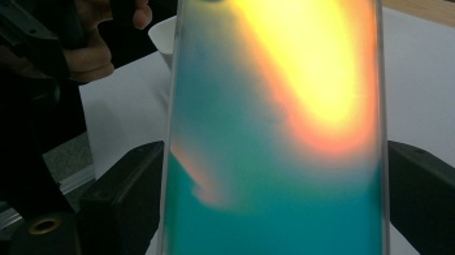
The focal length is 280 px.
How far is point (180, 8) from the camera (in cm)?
9.0
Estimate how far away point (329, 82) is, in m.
0.084
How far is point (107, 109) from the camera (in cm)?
44.3
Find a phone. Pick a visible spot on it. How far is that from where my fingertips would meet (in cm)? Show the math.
Where the fingertips would meet: pixel (268, 160), depth ~ 11.2 cm
Phone: pixel (274, 232), depth ~ 7.7 cm
Forward = object depth - fingertip depth = 7.7 - 11.2 = -3.5 cm
Right of the fingertips ~ -0.1 cm
Down from the fingertips ~ 1.8 cm
Straight-line distance = sqrt(forward**2 + right**2 + down**2) = sqrt((-3.5)**2 + (-0.1)**2 + 1.8**2) = 3.9 cm
